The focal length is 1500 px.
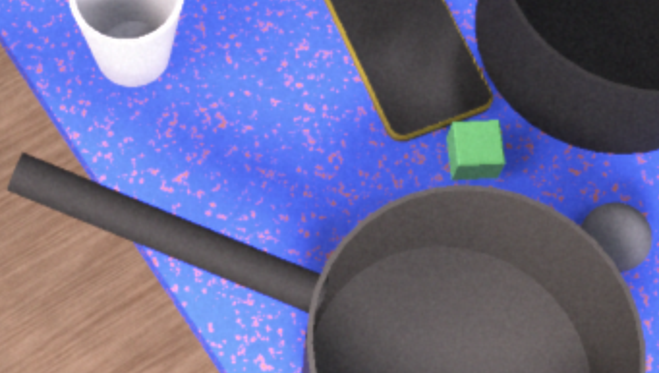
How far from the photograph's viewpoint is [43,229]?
70.90 inches

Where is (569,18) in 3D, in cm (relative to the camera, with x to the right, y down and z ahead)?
(14.7, -10.4, 94.3)

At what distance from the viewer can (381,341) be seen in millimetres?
866

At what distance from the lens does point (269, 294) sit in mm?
780

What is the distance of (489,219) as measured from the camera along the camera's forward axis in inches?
33.01

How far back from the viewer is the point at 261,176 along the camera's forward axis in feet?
2.945

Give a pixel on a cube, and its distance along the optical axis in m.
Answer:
(476, 149), 0.884 m

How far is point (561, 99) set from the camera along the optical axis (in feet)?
2.854

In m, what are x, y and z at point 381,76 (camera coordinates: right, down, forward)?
(0.031, -0.067, 0.916)

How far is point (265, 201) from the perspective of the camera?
35.14 inches

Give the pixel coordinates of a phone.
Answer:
(399, 29)

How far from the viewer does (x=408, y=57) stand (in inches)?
36.30
